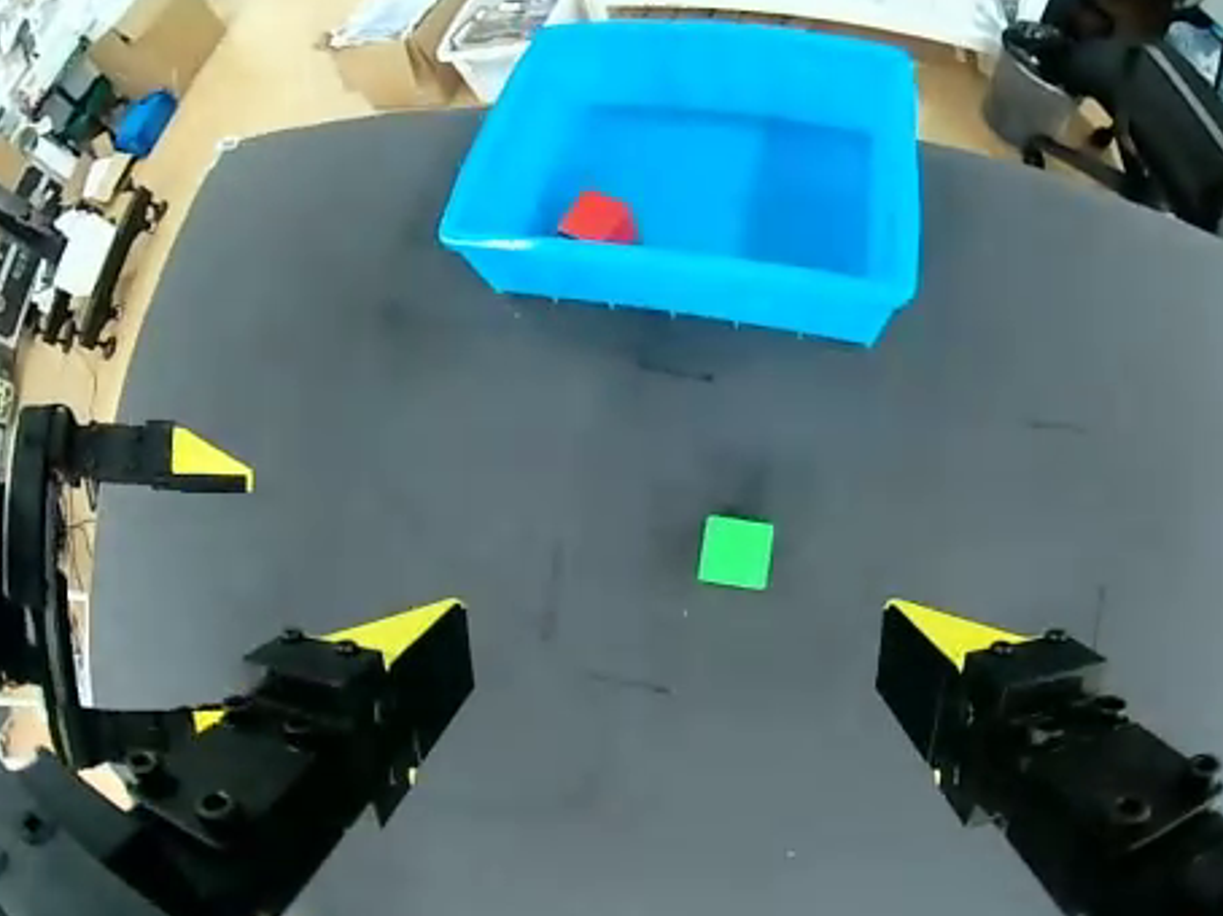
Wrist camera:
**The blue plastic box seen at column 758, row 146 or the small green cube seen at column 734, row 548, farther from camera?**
The blue plastic box

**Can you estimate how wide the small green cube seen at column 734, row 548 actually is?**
Approximately 2.9 cm

